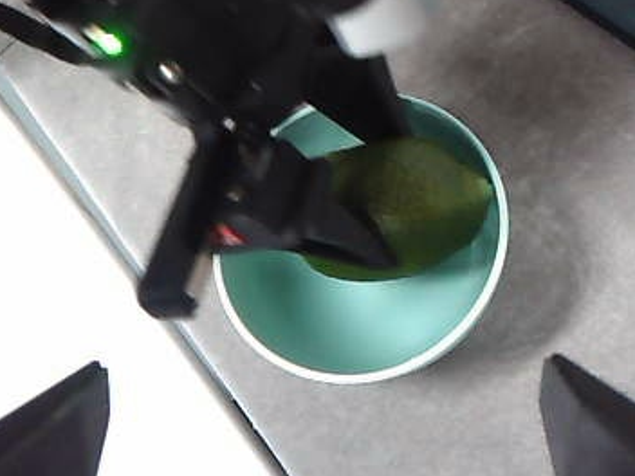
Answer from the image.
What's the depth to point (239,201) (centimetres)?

23.7

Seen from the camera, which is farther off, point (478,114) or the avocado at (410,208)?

point (478,114)

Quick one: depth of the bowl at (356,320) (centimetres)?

35.6

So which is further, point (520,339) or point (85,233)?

point (85,233)

